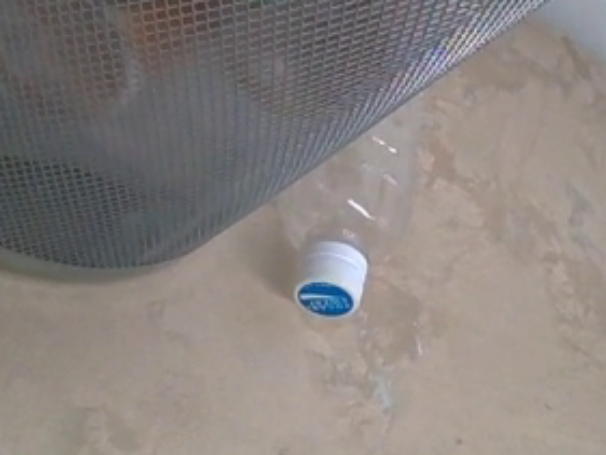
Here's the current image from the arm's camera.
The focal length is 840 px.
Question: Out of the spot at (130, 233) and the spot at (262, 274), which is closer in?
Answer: the spot at (130, 233)

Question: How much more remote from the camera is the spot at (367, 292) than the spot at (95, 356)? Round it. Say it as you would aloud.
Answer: eleven centimetres

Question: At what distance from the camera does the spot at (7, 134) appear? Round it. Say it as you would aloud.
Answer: twenty-six centimetres

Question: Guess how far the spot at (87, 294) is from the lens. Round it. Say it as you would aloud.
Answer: thirty-four centimetres

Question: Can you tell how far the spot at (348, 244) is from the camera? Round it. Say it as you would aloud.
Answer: thirty-eight centimetres

